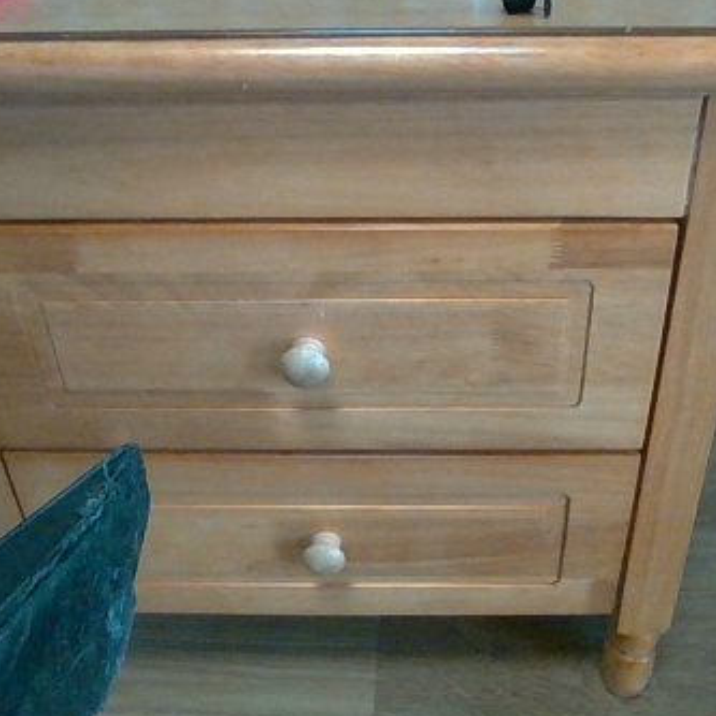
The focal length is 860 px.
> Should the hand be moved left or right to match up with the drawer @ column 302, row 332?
left
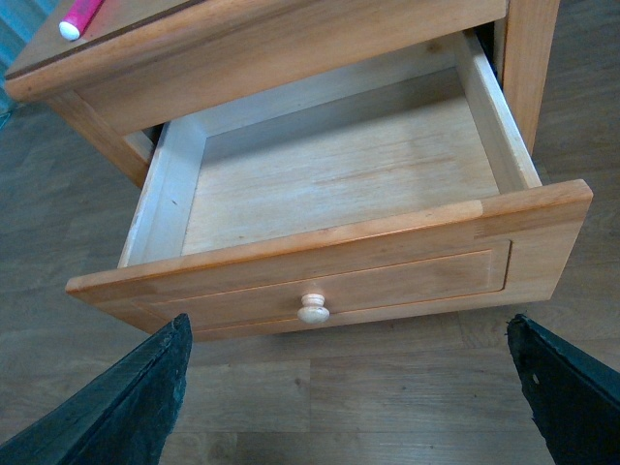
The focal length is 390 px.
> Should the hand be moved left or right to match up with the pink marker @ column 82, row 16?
left
